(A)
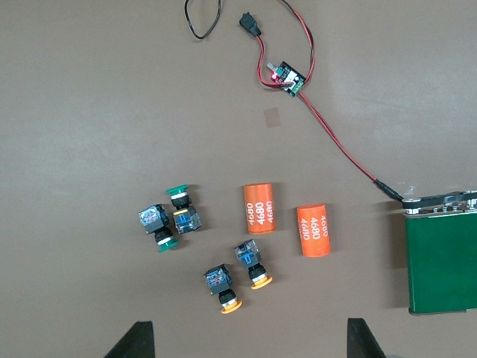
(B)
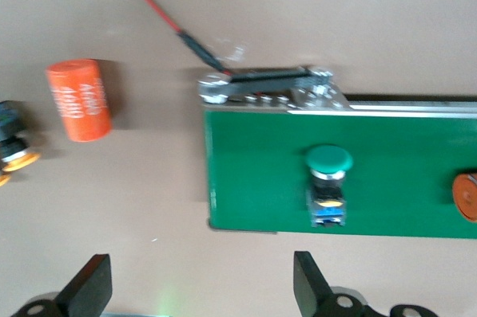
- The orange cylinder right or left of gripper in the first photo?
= right
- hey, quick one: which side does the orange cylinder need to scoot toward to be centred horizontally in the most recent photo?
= right
